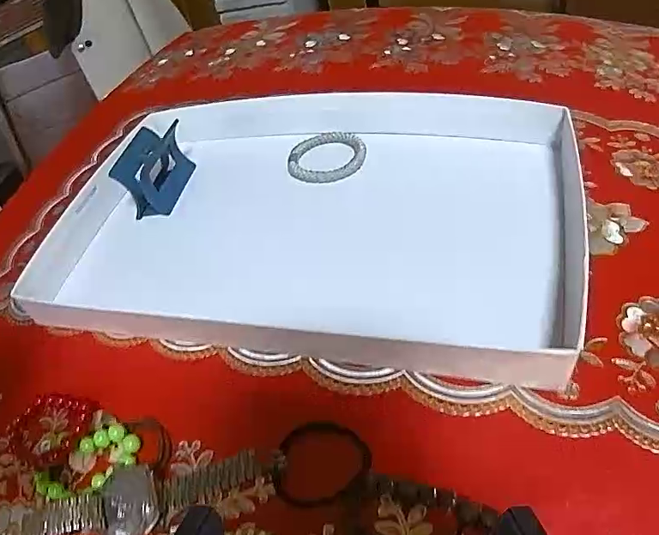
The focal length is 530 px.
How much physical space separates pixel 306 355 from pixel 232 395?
1.69 inches

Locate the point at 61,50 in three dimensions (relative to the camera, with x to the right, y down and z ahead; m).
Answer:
(-0.517, -0.454, 0.888)

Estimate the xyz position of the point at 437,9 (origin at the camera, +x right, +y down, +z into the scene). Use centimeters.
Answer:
(12.5, -32.6, 59.1)

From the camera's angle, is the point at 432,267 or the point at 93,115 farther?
the point at 93,115

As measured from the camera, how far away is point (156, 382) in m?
0.27

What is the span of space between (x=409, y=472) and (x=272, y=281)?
0.456 ft

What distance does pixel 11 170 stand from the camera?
202.8 centimetres

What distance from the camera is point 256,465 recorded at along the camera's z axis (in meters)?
0.23

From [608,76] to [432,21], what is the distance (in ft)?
0.71

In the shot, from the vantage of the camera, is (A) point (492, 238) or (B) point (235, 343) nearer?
(B) point (235, 343)

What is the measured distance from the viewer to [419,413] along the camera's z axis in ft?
0.76

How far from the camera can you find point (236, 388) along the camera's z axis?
261mm

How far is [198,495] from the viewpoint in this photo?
0.22m

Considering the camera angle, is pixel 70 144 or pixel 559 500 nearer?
pixel 559 500

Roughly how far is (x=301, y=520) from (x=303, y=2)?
1.25 meters

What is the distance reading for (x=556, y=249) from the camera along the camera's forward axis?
28.4 cm

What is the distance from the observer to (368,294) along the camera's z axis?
28.4cm

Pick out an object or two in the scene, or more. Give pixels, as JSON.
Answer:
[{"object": "black hair tie", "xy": [326, 465]}]
